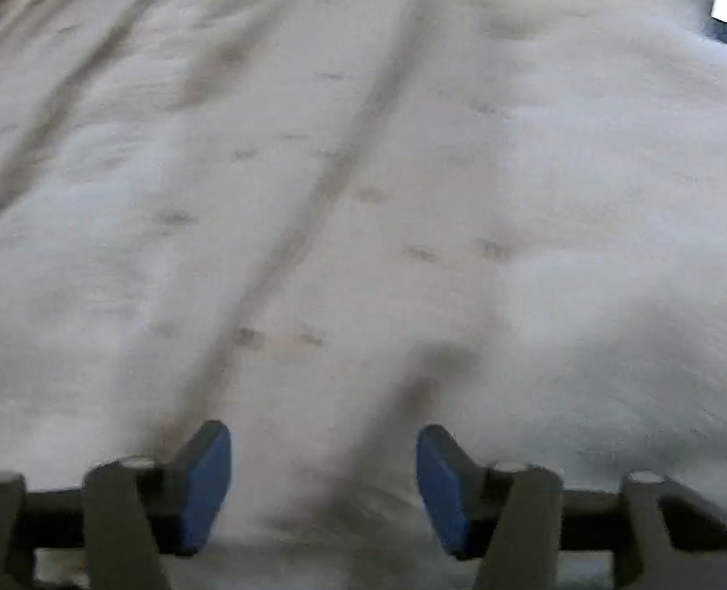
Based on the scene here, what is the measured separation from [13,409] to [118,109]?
22.9 centimetres

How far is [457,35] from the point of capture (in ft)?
1.15

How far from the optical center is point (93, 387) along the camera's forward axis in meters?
0.26

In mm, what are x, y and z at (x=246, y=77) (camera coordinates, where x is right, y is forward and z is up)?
(-74, 381, 140)

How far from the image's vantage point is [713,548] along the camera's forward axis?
7.1cm

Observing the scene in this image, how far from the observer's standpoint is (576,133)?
283mm

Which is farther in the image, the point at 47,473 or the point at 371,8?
the point at 371,8

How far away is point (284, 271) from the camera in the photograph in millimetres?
274

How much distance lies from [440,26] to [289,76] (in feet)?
0.32

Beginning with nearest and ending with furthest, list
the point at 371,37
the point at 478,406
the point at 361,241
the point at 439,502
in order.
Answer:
the point at 439,502
the point at 478,406
the point at 361,241
the point at 371,37

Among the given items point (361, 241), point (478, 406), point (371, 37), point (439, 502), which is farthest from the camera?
point (371, 37)

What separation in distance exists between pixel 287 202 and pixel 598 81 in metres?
0.18

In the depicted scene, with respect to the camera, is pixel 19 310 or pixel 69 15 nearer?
pixel 19 310

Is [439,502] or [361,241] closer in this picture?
[439,502]

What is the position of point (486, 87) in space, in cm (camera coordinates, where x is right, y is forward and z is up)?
(6.6, 31.8, 11.0)

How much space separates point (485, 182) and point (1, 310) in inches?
10.32

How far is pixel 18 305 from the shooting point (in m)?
0.30

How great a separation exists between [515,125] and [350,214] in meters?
0.09

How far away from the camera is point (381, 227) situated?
0.907 feet

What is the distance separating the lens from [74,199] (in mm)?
348

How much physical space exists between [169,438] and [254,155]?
0.548 feet

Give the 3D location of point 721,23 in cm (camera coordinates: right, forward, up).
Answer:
(22.7, 32.0, 16.8)

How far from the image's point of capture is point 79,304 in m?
0.29
